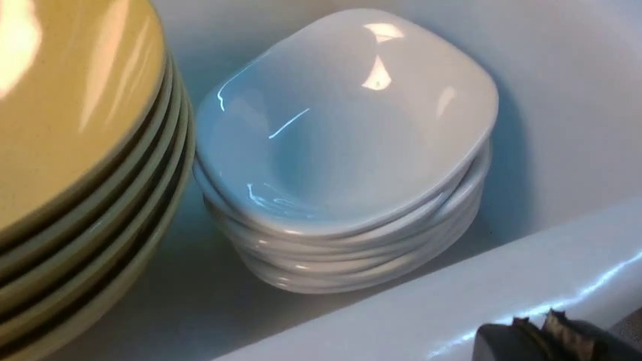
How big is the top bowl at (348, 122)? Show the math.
True size ≈ 12.6 cm
Edge pixels: (234, 208), (454, 47)
Apparent size = √((454 - 234)² + (208 - 47)²) = 273 px
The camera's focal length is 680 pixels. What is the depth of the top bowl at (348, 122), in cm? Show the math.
Distance from the camera = focal length · true size / apparent size = 680 · 12.6 / 273 = 31.4 cm
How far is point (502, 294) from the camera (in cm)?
16.1
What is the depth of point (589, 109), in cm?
24.4
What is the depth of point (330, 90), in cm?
34.0
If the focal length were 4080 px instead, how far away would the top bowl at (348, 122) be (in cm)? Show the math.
Distance from the camera = focal length · true size / apparent size = 4080 · 12.6 / 273 = 188.3 cm
